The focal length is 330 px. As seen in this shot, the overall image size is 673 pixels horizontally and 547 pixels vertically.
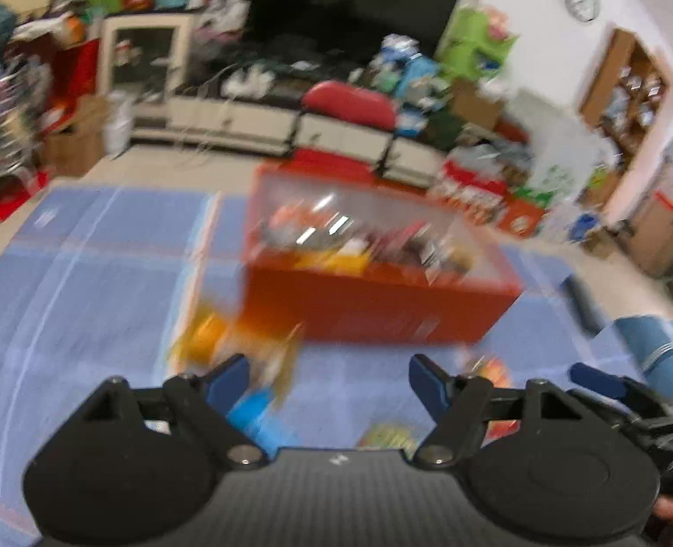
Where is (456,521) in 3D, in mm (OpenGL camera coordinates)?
(19, -40, -39)

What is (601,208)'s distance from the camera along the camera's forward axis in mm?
2203

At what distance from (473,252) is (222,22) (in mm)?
1580

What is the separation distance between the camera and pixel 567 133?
145.7 centimetres

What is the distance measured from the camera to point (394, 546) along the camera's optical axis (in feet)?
0.12

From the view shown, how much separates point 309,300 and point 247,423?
115mm

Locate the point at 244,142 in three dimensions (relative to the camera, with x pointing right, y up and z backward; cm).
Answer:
(-43.2, 61.1, -139.9)

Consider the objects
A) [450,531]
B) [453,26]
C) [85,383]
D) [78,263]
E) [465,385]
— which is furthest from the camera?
[453,26]

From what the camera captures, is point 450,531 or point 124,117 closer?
point 450,531

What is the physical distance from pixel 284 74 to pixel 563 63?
2078mm

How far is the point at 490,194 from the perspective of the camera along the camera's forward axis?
155.5 centimetres

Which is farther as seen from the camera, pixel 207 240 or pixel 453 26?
pixel 453 26

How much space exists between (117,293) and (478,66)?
2.06m

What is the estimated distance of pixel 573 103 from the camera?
6.095ft

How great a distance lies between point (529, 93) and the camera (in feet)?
5.31

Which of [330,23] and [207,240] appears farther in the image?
[330,23]

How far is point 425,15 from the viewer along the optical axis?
1.26 m

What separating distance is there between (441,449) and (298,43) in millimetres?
1813

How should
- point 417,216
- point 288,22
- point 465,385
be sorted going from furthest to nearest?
point 288,22, point 417,216, point 465,385

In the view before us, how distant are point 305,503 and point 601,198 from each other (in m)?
3.30

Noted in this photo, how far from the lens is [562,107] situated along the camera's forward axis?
143.6cm

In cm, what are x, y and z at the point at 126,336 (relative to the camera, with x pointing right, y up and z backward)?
(-20.2, -6.0, -26.2)

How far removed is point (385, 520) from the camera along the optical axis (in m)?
0.04
